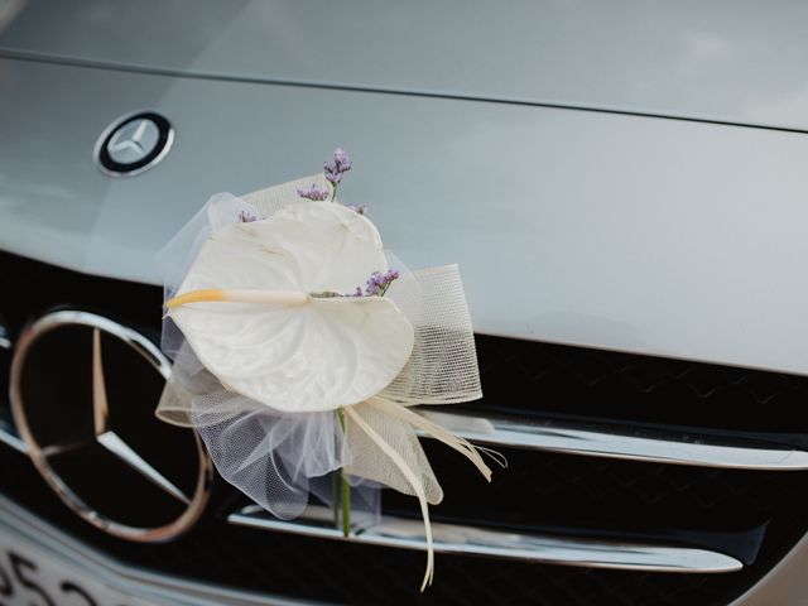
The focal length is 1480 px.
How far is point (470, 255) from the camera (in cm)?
104.3
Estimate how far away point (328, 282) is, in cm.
96.7
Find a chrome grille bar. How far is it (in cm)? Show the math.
Pixel: (496, 543)
Edges: (227, 520), (742, 566)
Size in pixels = √((742 - 227)² + (566 - 520)²) = 517 px
True size ≈ 38.2 cm
Depth = focal length · true size / size in pixels = 1480 · 38.2 / 517 = 109.4 cm
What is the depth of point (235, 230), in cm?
98.7
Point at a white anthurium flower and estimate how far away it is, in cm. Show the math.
Pixel: (293, 311)
Edges: (190, 270), (409, 354)
Size in pixels = √((409 - 190)² + (354 - 270)²) = 235 px
True size ≈ 15.3 cm
Depth = focal length · true size / size in pixels = 1480 · 15.3 / 235 = 96.4 cm
